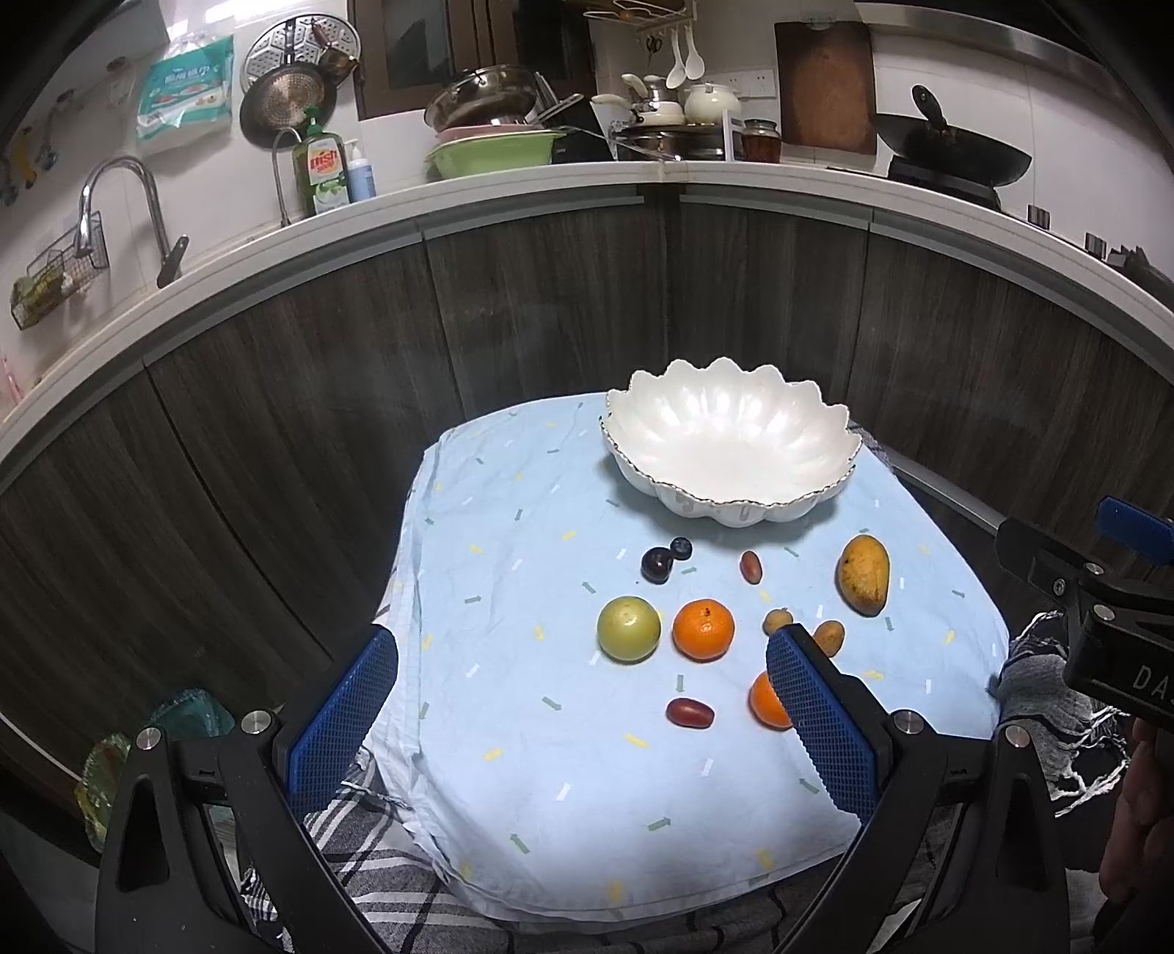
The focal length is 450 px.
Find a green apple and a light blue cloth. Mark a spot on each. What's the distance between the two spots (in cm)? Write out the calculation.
Green apple: pixel (629, 624), depth ≈ 31.0 cm
Light blue cloth: pixel (540, 773), depth ≈ 26.3 cm
Offset across the image ≈ 11.4 cm
Depth offset = 31.0 − 26.3 = 4.7 cm
Total distance = √(offset across the image² + depth offset²) = √(11.4² + 4.7²) = 12.3 cm
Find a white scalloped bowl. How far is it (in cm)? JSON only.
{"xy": [723, 442], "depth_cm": 52.8}
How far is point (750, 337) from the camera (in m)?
0.693
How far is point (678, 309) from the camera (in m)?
0.794
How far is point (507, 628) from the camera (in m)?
0.357
